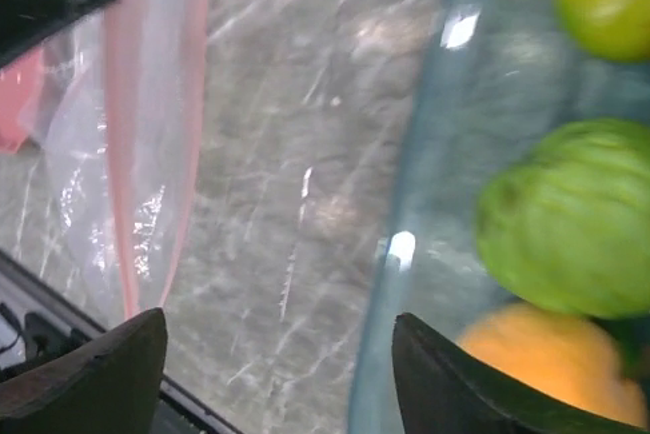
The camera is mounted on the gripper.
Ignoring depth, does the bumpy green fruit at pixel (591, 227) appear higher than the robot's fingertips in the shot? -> Yes
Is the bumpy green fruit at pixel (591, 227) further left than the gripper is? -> No
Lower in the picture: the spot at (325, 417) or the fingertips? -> The spot at (325, 417)
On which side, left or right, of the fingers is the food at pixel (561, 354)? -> Right
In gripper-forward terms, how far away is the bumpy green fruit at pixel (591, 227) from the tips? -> 33 millimetres
